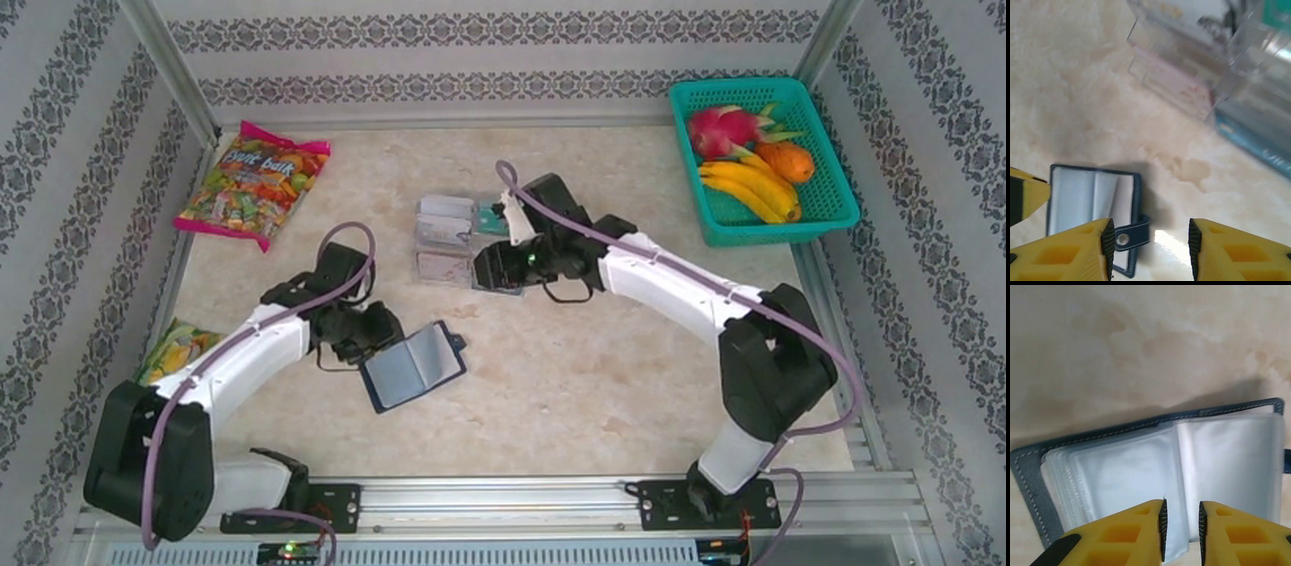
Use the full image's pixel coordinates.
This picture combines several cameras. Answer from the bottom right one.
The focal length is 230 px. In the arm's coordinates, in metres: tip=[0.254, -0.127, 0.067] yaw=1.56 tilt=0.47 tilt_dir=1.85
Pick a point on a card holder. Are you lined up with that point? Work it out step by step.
Card holder: pixel (1226, 455)
Where the gripper would land: (1149, 464)
Offset right in the picture ≈ 0.047 m
Offset up in the picture ≈ 0.001 m
Picture right, in the arm's axes = (cos(yaw), sin(yaw)) = (cos(1.56), sin(1.56)) = (0.011, 1.000)
Picture up, in the arm's axes = (-sin(yaw), cos(yaw)) = (-1.000, 0.011)
Move = offset right * picture right + offset up * picture up = 0.047 * (0.011, 1.000) + 0.001 * (-1.000, 0.011) = (0.000, 0.047) m
New position = tip + move = (0.254, -0.127) + (0.000, 0.047) = (0.254, -0.080) m
Length of the move = sqrt(0.000^2 + 0.047^2) = 0.047 m
Lined up (within 0.02 m)? 0.047 >= 0.02, so no
